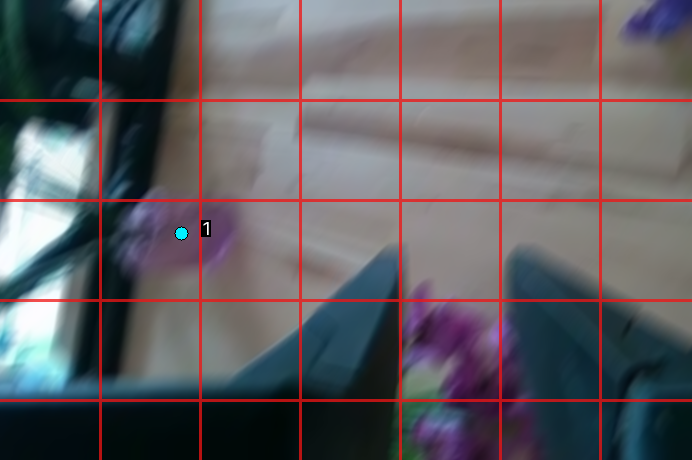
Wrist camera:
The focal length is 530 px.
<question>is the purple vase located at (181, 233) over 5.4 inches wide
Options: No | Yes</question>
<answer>No</answer>
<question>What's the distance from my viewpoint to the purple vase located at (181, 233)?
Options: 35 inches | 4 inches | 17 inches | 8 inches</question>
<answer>17 inches</answer>
